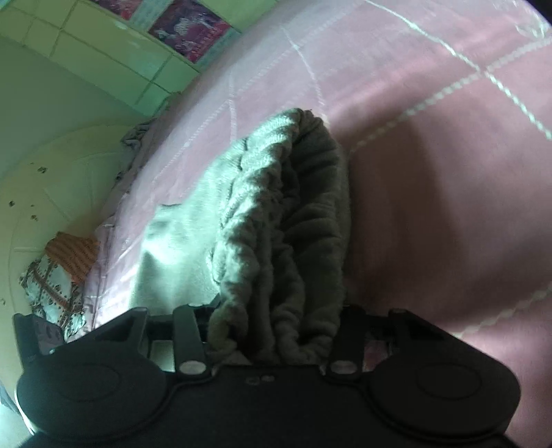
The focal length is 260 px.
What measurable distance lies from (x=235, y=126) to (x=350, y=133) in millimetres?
230

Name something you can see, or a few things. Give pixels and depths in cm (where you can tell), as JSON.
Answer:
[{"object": "elastic waistband", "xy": [286, 220]}, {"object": "poster", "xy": [189, 31], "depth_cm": 127.7}]

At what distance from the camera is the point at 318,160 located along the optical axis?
132 mm

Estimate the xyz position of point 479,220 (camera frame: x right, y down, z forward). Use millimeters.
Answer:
(101, -7, 93)

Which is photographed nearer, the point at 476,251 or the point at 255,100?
the point at 476,251

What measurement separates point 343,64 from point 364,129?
0.126m

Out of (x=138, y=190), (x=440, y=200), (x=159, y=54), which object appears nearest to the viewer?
(x=440, y=200)

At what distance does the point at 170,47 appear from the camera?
1357mm

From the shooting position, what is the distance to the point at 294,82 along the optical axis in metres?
0.292

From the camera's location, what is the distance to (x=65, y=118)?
116.6 centimetres

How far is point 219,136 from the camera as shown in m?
0.396

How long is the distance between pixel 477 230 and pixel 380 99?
138 mm

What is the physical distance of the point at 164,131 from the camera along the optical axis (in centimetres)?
96.5

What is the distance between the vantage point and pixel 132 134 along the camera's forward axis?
4.036 feet

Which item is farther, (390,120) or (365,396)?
(390,120)

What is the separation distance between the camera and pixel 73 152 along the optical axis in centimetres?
115.8

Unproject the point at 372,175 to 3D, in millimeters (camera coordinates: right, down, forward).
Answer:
(66, -39, 154)

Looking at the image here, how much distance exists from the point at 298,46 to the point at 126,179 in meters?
0.995
